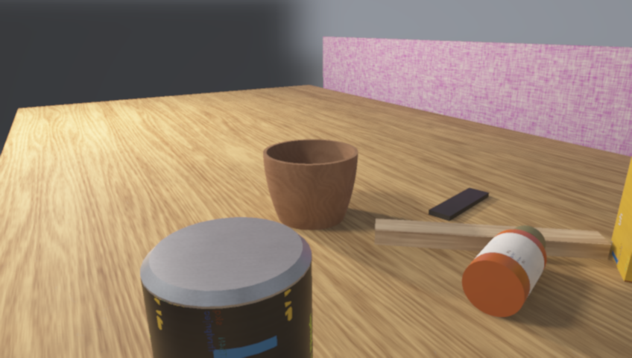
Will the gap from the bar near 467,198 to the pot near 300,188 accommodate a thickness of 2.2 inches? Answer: yes
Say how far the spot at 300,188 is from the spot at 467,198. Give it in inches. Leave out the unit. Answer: 8.6
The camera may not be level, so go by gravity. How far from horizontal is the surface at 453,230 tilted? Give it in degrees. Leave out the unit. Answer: 0
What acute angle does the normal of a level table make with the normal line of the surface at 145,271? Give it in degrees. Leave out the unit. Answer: 45
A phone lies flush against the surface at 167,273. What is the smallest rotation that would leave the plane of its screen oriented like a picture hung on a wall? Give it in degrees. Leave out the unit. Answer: 90
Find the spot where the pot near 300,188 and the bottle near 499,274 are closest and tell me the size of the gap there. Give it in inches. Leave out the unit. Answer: 5.8
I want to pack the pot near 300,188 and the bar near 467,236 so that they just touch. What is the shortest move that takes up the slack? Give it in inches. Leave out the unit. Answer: 1.4
